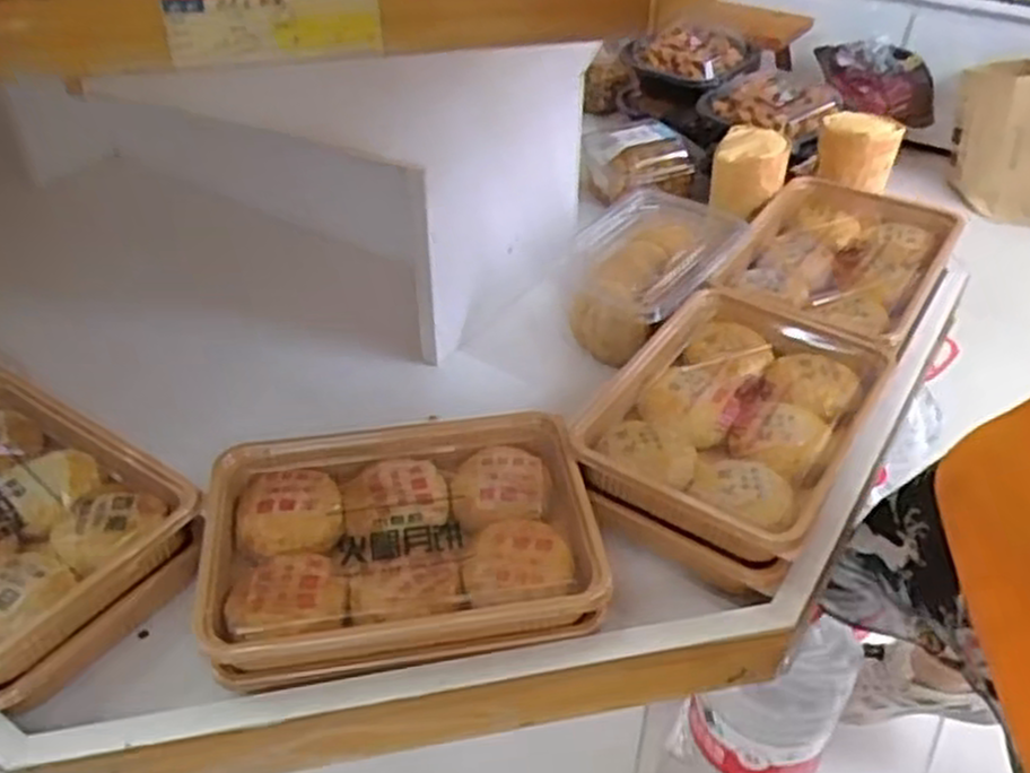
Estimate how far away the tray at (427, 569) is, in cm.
61.8
